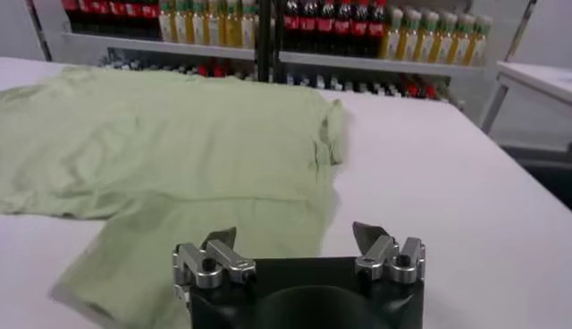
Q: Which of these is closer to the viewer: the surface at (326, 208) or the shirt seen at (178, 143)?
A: Going with the surface at (326, 208).
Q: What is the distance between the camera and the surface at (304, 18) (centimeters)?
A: About 124.5 cm.
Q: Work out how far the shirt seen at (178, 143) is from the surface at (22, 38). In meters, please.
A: The distance is about 2.499 m.
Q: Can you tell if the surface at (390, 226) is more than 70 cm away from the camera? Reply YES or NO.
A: NO
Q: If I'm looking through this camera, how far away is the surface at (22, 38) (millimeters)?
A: I'd say 2033 mm.
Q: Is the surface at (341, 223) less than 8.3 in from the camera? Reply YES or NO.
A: NO
